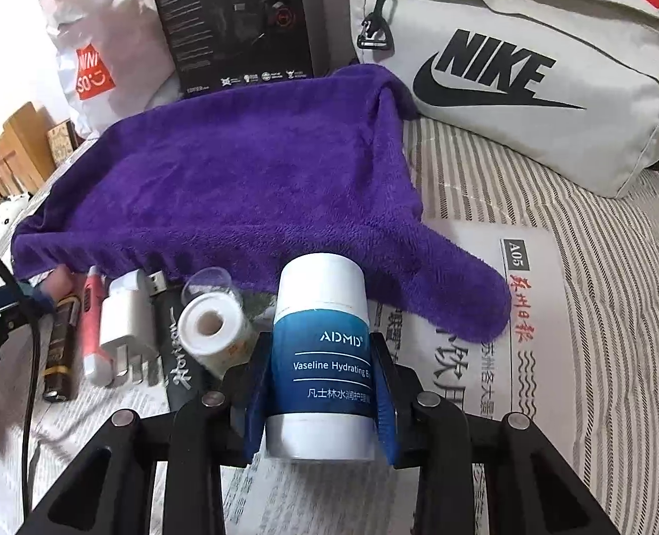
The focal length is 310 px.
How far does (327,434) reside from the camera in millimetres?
78

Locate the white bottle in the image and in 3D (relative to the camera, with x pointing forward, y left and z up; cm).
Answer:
[321,352], at (9.1, 0.2, -2.6)

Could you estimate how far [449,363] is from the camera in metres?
0.120

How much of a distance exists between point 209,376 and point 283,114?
0.792ft

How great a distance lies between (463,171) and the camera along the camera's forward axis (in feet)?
0.661

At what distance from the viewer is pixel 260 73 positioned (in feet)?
1.113

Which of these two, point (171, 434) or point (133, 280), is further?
point (133, 280)

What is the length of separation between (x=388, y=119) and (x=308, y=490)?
0.213 m

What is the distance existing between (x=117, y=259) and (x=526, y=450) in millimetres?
205

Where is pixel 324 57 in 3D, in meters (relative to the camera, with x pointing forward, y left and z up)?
(0.358, 0.006, 0.296)

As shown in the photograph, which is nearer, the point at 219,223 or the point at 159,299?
the point at 159,299

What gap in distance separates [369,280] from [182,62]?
42.8cm

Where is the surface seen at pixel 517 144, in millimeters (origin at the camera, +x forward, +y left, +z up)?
(203, -156, 101)

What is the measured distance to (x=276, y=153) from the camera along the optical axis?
22.8cm

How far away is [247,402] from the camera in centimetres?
7.3

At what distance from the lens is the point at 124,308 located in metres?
0.125

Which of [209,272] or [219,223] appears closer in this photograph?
[209,272]

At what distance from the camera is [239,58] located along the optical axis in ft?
1.058
